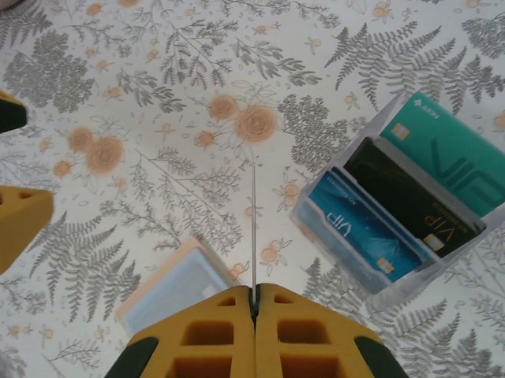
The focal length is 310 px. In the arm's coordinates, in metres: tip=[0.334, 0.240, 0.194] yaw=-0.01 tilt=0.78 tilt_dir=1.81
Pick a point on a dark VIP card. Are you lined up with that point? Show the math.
Dark VIP card: at (432, 222)
Where the gripper would land, going straight down: (306, 289)
Gap right in the image ≈ 0.089 m
Gap up in the image ≈ 0.042 m
Image right, in the arm's axes = (cos(yaw), sin(yaw)) = (cos(-0.01), sin(-0.01)) = (1.000, -0.010)
Image up, in the arm's axes = (-sin(yaw), cos(yaw)) = (0.010, 1.000)
Move = gap right × image right + gap up × image up = 0.089 × (1.000, -0.010) + 0.042 × (0.010, 1.000) = (0.089, 0.041) m
Goal = tip + move = (0.334, 0.240) + (0.089, 0.041) = (0.423, 0.281) m
Length of the move = √(0.089² + 0.041²) = 0.098 m
Lined up (within 0.02 m)? 0.098 ≥ 0.02, so no
